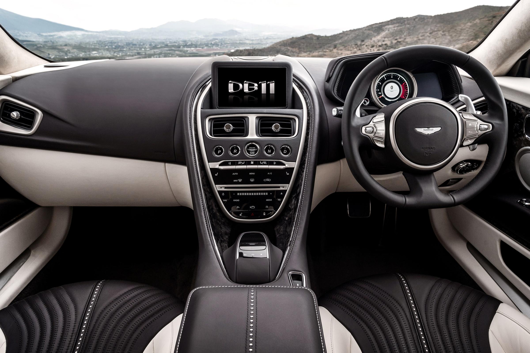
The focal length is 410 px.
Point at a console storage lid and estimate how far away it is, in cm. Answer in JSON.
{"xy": [250, 320], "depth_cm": 68.8}
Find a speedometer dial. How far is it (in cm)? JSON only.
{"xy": [393, 86], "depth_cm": 96.0}
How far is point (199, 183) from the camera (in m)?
0.954
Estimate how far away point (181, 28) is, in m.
1.056
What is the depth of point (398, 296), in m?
0.843
